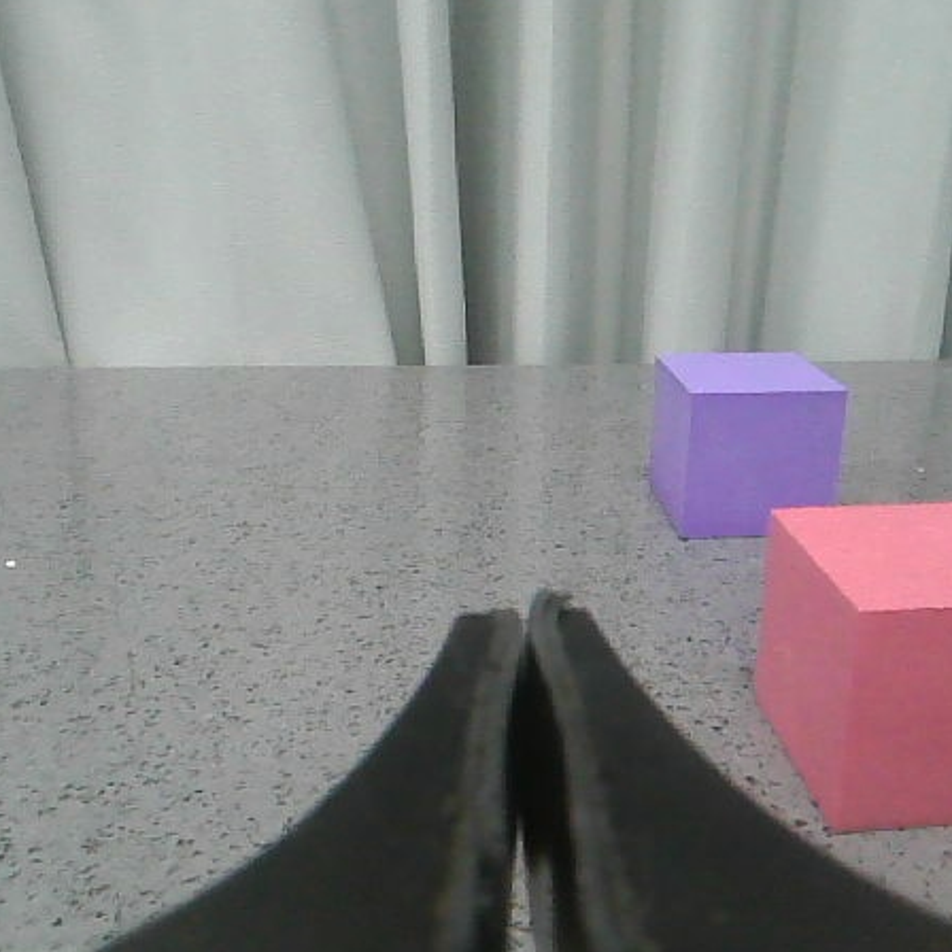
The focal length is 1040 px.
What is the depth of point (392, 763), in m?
0.083
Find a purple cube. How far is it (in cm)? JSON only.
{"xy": [746, 436], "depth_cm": 39.2}
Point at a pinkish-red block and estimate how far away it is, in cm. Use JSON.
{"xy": [931, 649], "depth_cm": 23.4}
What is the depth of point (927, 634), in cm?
23.3
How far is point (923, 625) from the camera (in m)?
0.232
